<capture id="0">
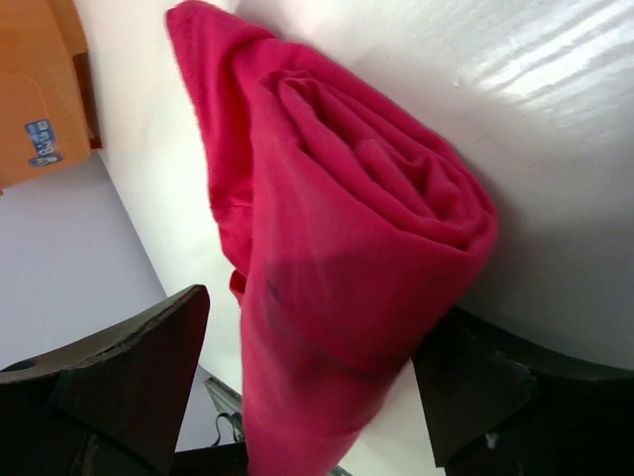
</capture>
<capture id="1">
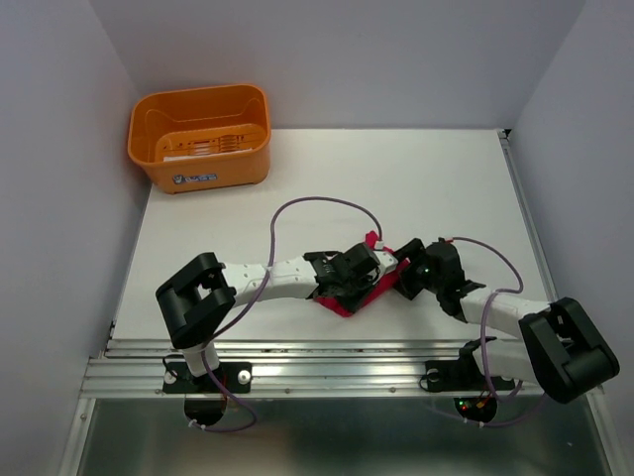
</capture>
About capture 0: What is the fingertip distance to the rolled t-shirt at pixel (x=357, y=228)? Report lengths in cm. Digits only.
7.0
